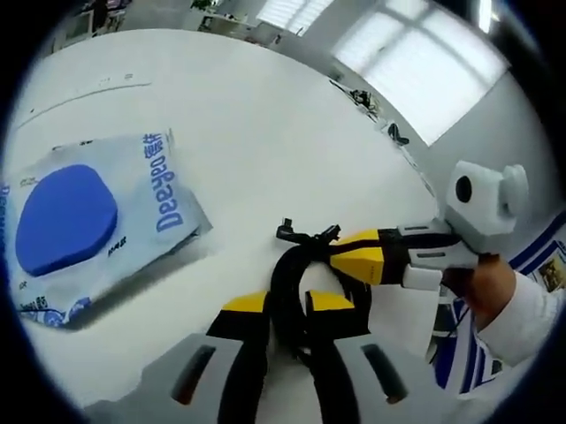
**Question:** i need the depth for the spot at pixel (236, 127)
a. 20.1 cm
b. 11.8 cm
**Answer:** a.

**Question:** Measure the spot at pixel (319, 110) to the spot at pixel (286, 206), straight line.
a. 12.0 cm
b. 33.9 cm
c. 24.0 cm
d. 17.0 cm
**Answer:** b.

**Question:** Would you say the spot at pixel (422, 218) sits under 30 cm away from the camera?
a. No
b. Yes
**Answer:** a.

